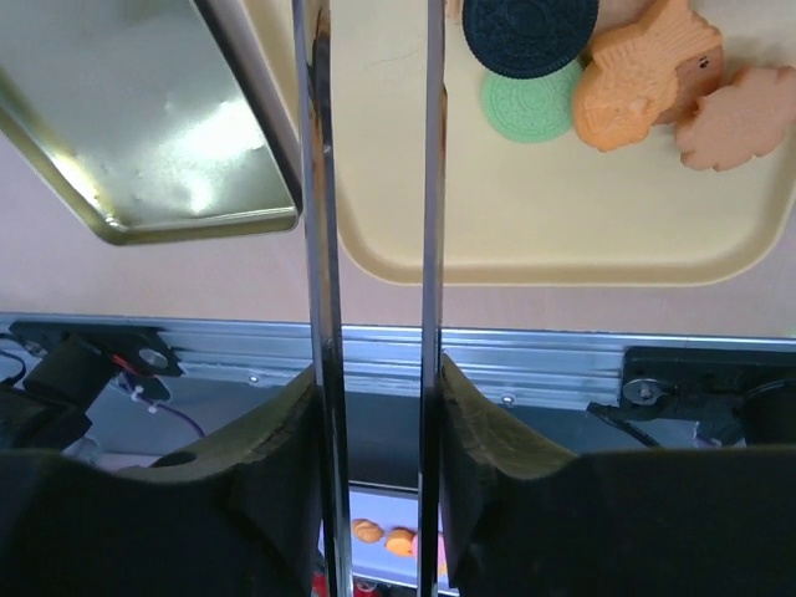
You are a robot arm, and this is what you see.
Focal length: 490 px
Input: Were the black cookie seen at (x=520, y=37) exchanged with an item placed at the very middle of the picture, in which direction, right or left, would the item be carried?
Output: right
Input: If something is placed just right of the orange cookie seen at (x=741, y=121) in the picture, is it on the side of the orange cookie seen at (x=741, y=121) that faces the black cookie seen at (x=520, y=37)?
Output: no
